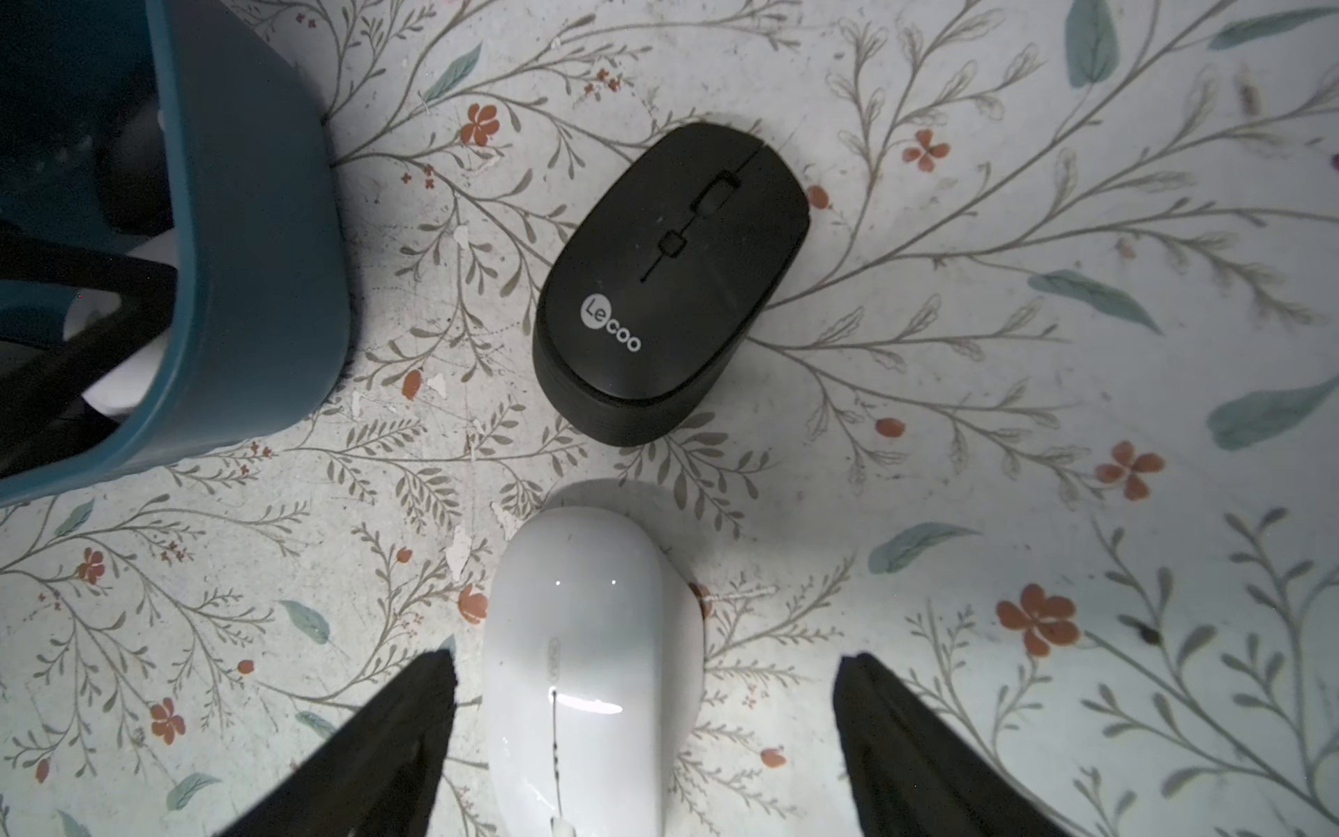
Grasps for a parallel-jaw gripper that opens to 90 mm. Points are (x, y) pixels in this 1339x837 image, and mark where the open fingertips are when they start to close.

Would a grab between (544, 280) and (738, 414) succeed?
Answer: Yes

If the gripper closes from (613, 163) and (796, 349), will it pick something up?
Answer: Yes

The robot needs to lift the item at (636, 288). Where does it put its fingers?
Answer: [[575, 223], [770, 371]]

